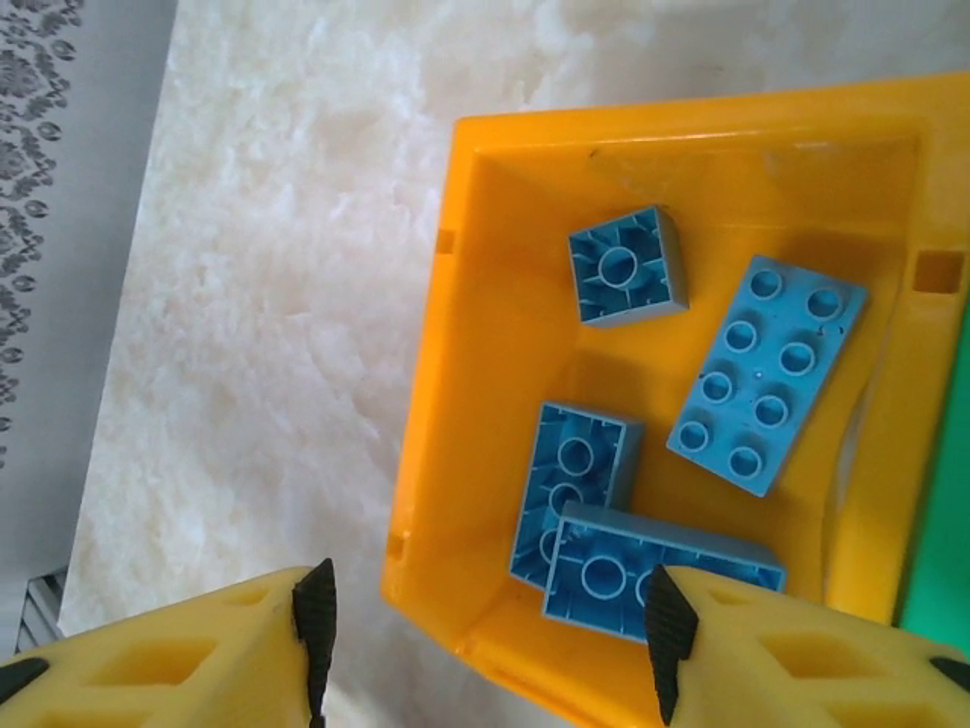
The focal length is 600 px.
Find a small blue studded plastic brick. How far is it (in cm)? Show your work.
Position in the image: (790, 322)
Edge pixels: (714, 470), (813, 272)
Span in pixels = √((813 − 714)² + (470 − 272)²) = 221 px
Physical span ≈ 6.3 cm
Distance from the camera = focal length × physical span / span in pixels = 600 × 6.3 / 221 = 17.1 cm
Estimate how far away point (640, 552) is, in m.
0.175
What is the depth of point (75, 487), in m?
0.539
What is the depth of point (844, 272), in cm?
17.4
